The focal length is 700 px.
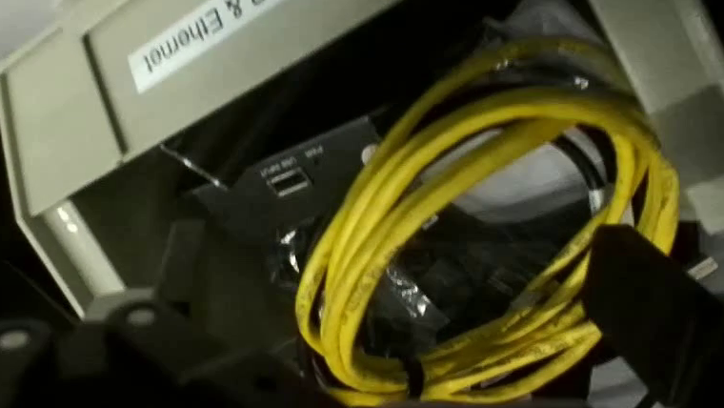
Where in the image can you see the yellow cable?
[345, 270]

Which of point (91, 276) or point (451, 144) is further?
point (91, 276)

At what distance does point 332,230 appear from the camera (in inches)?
8.46

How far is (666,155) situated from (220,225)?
0.538 feet

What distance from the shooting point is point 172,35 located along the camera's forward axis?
202 millimetres

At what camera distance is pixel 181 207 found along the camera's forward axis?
267mm

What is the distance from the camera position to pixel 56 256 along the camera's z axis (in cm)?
23.7

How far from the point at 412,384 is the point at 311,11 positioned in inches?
6.13

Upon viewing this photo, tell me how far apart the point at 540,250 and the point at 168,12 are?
0.769ft

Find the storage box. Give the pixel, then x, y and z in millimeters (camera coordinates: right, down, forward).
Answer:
[58, 118], at (-101, -29, 222)

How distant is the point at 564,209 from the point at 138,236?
20.7 centimetres

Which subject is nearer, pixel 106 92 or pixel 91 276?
pixel 106 92

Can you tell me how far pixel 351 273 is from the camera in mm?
210

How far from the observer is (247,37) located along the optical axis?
0.193m

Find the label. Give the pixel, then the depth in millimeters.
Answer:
[223,15], 195 millimeters

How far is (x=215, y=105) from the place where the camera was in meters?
0.199

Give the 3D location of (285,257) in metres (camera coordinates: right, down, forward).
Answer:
(-0.035, 0.024, 0.311)

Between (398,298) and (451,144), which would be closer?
(451,144)

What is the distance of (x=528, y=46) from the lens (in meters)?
0.216

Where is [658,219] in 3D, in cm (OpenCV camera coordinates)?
(8.7, 0.5, 22.0)
